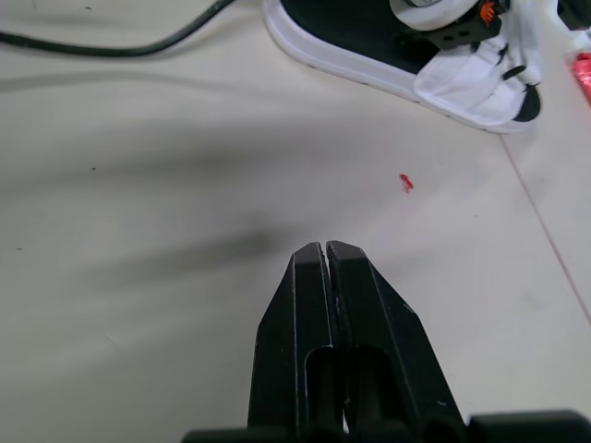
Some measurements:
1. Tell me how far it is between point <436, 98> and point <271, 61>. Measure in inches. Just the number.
4.5
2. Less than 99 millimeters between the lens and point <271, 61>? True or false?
false
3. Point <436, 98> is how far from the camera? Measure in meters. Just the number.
0.241
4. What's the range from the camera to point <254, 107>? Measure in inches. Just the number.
7.6
